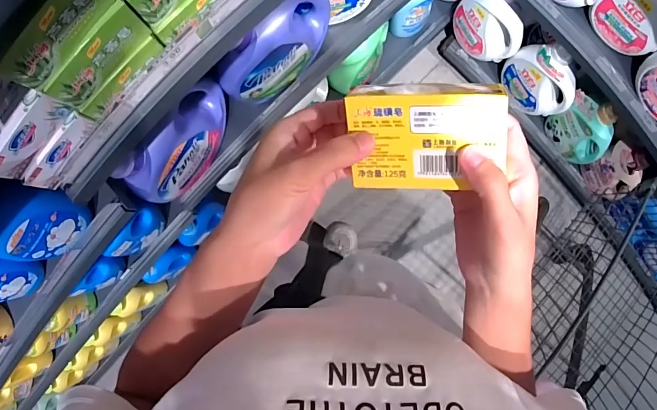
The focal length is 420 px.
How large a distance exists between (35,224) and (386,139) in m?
0.423

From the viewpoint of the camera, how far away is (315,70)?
811mm

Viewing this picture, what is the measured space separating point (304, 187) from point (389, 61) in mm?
1075

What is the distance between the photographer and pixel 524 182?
25.9 centimetres

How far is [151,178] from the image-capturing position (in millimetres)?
603

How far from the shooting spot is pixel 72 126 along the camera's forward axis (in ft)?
1.152

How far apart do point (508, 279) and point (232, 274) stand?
0.187 meters

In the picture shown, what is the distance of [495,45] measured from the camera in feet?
3.580

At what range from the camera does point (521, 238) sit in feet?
0.818

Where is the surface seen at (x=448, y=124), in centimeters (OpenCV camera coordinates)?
(7.3, -4.8, 24.5)

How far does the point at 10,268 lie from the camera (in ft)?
1.460

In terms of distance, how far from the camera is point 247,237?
26.8 cm

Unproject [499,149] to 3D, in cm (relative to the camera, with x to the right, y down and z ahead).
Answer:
(10.5, -3.4, 24.1)

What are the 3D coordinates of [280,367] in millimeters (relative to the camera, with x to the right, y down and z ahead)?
(-26, 90, 220)

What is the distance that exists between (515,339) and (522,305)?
1.59 inches

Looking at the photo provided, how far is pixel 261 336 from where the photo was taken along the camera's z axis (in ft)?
0.797
